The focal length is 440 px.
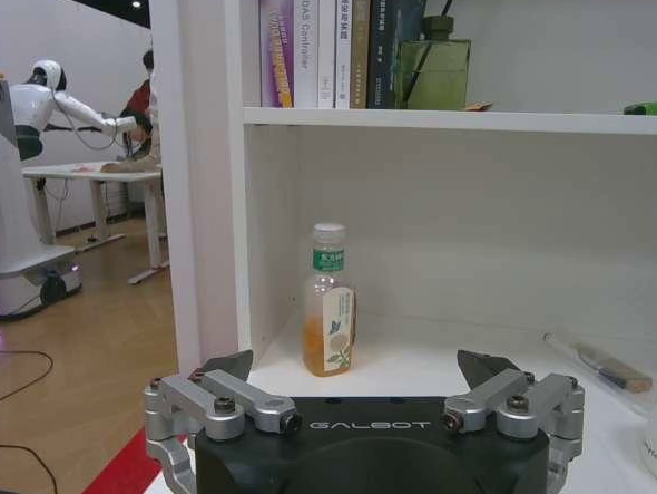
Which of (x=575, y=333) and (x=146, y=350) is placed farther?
(x=146, y=350)

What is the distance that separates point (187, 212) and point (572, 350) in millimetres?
691

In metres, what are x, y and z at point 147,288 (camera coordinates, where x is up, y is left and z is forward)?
(-0.281, 1.225, 2.963)

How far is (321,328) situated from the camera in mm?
570

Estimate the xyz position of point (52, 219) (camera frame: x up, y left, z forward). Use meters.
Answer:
(0.259, 2.580, 4.107)

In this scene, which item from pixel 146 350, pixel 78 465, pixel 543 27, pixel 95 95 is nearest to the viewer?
pixel 543 27

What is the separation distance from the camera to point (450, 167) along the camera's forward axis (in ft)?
2.319

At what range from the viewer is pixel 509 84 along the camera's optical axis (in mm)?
659

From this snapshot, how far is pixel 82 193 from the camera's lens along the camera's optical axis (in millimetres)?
4428

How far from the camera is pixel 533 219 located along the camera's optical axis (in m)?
0.700

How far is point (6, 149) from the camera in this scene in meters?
2.341

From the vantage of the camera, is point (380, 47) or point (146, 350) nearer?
point (380, 47)

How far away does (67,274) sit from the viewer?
277.1 cm

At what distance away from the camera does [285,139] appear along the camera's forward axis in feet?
2.204

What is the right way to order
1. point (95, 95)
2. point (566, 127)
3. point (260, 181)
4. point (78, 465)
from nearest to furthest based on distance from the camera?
point (566, 127) < point (260, 181) < point (78, 465) < point (95, 95)

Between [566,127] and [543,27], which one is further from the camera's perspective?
[543,27]

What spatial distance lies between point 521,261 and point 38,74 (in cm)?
310.2

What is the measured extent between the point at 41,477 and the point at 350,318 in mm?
1382

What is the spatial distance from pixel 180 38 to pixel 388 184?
429mm

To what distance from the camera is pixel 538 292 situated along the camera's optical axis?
72.7 centimetres

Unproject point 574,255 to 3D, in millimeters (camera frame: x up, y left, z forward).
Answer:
(-15, -398, 700)

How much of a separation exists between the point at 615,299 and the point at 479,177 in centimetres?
30.1

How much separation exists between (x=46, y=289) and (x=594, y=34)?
114.57 inches
